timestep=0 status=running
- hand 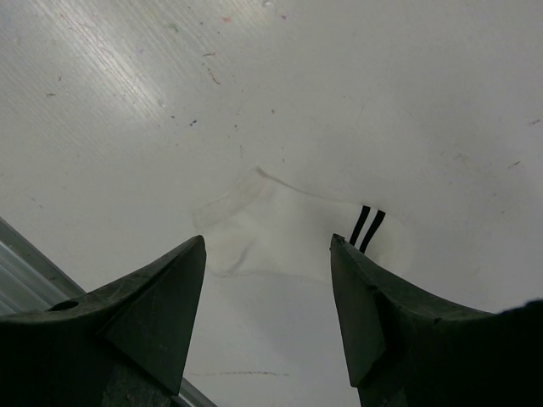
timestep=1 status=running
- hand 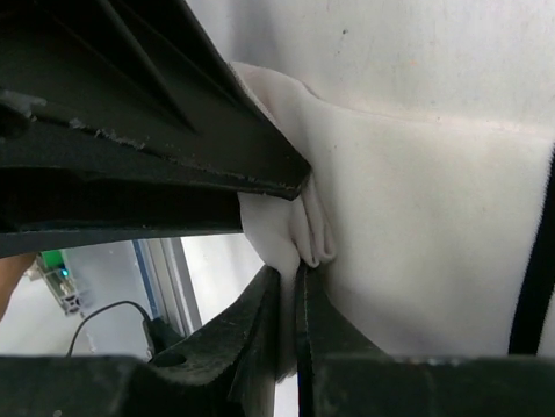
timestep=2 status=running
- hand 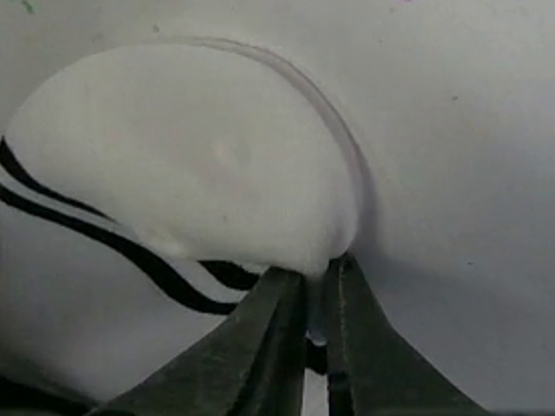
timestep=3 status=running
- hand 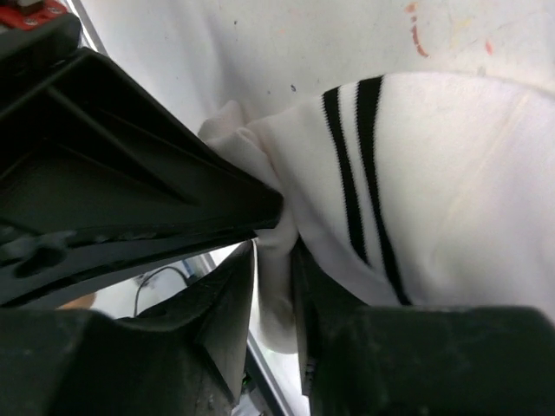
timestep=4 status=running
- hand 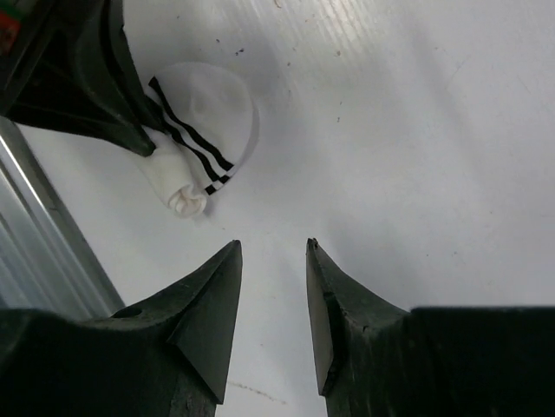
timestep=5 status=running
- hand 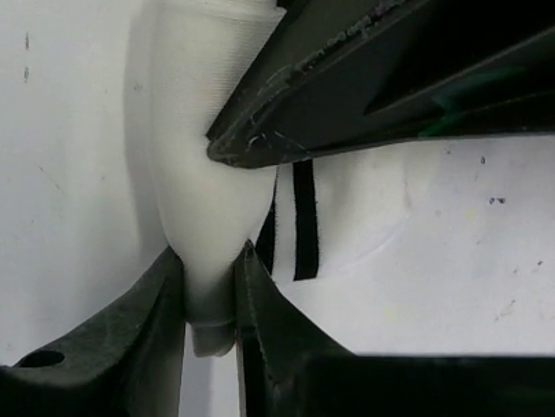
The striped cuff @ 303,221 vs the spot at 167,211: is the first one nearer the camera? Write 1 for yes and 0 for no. 0
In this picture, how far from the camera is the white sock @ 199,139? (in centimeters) About 12cm.
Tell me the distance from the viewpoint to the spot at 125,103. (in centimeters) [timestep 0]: About 26cm.
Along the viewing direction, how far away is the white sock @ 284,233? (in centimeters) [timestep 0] About 29cm.
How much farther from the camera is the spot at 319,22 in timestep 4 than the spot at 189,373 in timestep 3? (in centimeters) 15cm.
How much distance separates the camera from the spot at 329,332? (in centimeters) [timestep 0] About 33cm.
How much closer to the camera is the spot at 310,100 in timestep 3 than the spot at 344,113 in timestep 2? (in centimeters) 3cm.
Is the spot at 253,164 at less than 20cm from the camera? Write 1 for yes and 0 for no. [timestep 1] 1
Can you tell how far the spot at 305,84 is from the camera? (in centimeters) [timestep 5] About 10cm.
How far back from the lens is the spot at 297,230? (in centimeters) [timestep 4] About 24cm.
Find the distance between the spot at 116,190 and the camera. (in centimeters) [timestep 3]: About 9cm.
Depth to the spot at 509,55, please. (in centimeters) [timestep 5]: About 9cm.
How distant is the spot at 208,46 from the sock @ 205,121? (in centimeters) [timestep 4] About 5cm.
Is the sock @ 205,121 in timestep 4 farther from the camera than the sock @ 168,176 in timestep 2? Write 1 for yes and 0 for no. 1
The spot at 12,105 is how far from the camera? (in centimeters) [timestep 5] About 13cm.
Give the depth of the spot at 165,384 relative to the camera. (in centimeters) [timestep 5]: About 10cm.
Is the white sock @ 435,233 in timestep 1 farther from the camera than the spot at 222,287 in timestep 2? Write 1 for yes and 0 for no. 0
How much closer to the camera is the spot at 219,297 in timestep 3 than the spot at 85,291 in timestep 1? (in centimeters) 56cm.
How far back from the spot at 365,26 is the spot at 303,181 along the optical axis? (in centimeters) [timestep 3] About 4cm.
